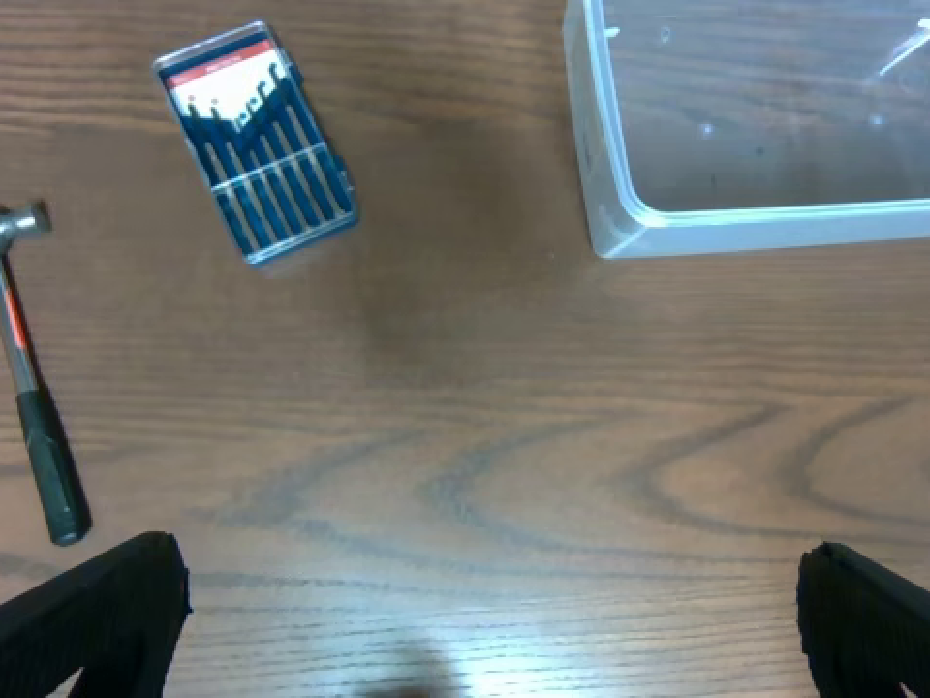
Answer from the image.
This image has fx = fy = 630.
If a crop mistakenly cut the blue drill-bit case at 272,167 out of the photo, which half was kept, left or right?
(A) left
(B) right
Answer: (B) right
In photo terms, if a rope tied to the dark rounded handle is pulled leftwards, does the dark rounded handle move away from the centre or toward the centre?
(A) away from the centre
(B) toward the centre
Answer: (A) away from the centre
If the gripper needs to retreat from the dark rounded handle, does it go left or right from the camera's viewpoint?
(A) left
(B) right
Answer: (B) right
